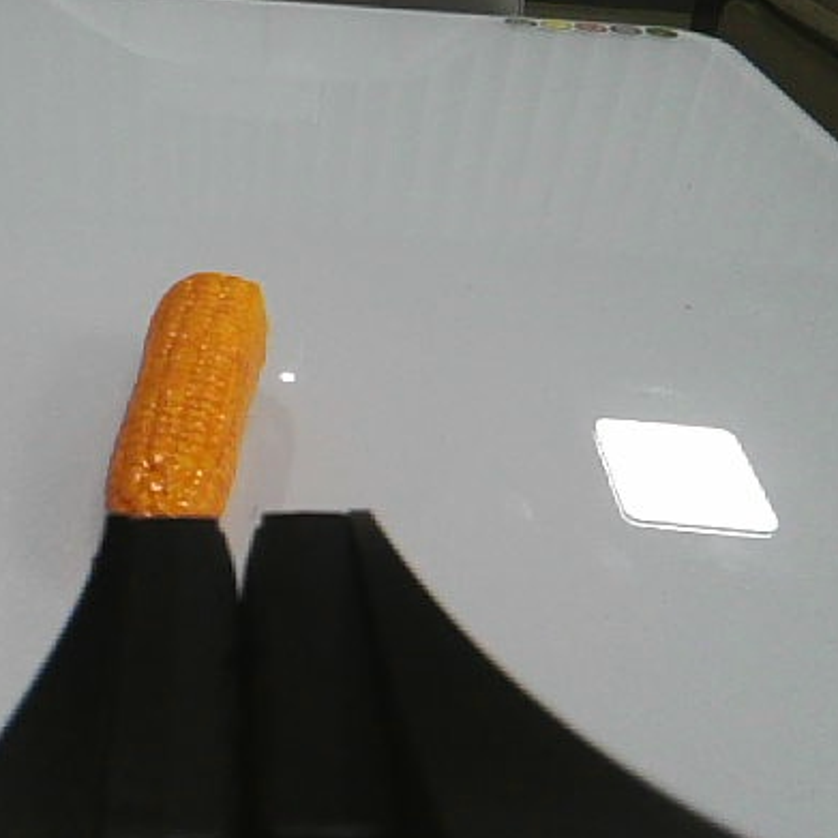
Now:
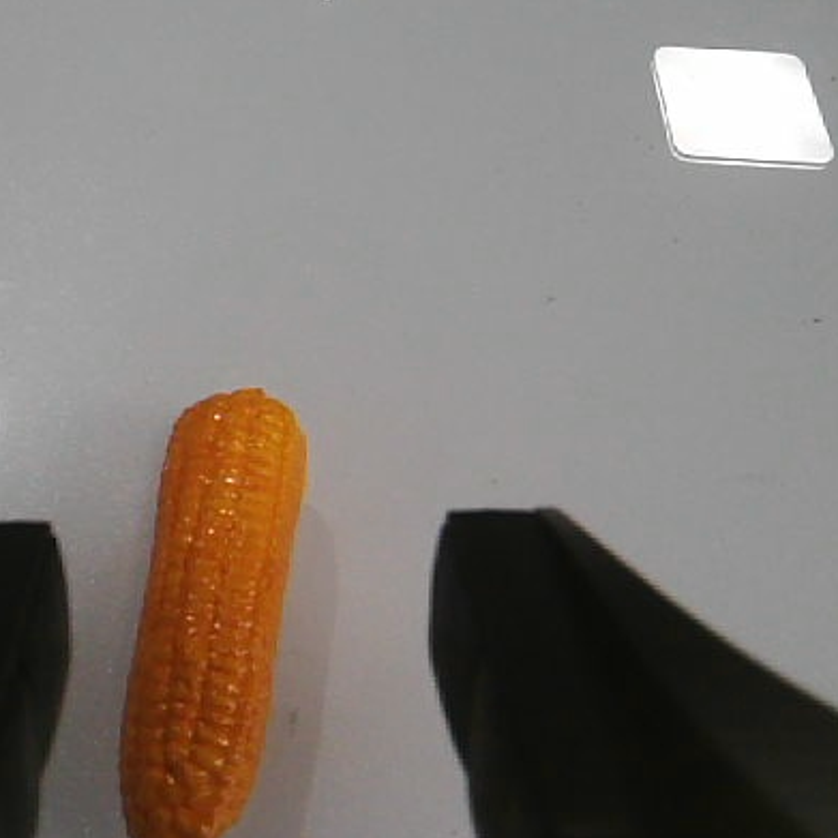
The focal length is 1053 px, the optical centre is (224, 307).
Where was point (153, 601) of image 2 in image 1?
[140, 380]
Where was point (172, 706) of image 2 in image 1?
[155, 428]
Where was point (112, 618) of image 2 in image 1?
[99, 447]
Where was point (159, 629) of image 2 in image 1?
[145, 390]
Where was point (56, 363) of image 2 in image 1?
[59, 302]
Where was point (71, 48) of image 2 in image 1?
[81, 141]
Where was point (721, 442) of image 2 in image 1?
[619, 367]
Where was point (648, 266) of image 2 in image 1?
[552, 271]
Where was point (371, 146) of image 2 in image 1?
[324, 201]
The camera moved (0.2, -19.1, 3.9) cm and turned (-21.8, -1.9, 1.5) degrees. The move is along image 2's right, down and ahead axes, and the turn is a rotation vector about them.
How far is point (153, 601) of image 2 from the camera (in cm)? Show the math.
Same point in image 1: (140, 380)
Lens distortion: small
Corrected for the turn = (140, 380) rotated by (21.8, 1.9, -1.5) degrees = (169, -30)
Shift in y = -30 - 601 = -631 px
Pixels from centre = -30 - 307 = -337 px
Depth = (focal length × move down - pixels from centre × move ahead) / shift = (1053 × (-19.1) - (-337) × 3.9) / (-631) = (-20112.3 - (-1314.3)) / (-631) = -18798 / (-631) = 29.8 cm
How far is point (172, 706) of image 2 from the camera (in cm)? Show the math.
Same point in image 1: (155, 428)
Lens distortion: small
Corrected for the turn = (155, 428) rotated by (21.8, 1.9, -1.5) degrees = (187, 22)
Shift in y = 22 - 706 = -684 px
Pixels from centre = 22 - 307 = -285 px
Depth = (focal length × move down - pixels from centre × move ahead) / shift = (1053 × (-19.1) - (-285) × 3.9) / (-684) = (-20112.3 - (-1111.5)) / (-684) = -19000.8 / (-684) = 27.8 cm
